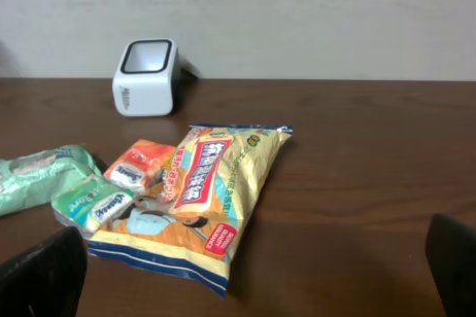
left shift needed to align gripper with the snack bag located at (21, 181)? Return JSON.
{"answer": true}
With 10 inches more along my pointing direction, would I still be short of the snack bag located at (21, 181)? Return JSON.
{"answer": false}
